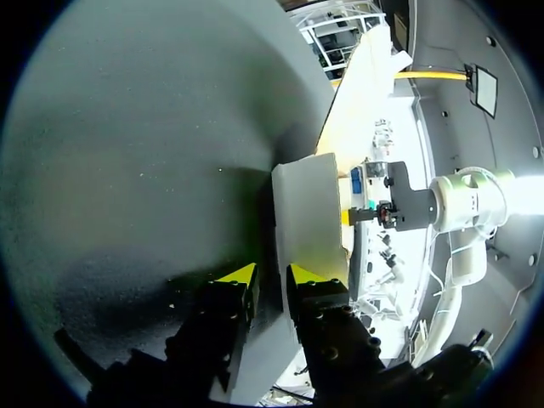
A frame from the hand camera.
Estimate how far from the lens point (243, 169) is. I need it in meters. Approximately 0.120m.
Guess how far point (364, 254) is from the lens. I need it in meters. Approximately 1.403m.
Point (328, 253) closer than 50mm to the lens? No.
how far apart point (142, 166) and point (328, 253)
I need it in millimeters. Approximately 117mm.
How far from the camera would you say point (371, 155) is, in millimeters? Approximately 4206mm.
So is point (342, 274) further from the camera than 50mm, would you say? Yes.
